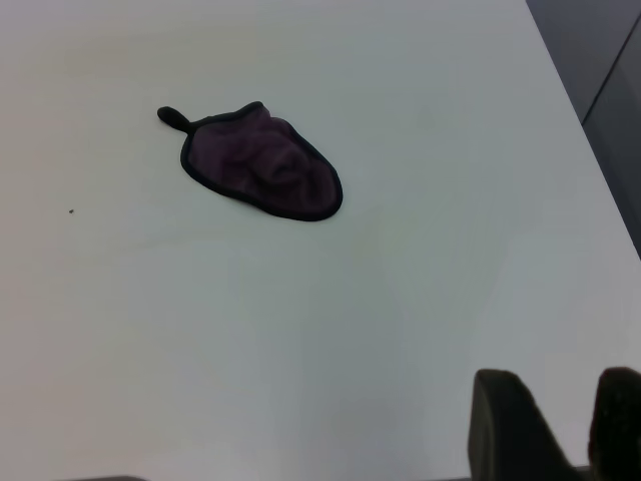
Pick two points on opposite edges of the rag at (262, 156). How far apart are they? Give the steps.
Real span ≈ 21.6 cm
Endpoints: (157, 115), (342, 188)
Span in pixels = √((342 − 157)² + (188 − 115)²) = 199 px
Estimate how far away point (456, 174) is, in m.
0.619
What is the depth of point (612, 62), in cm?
80.4
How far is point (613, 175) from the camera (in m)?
0.838
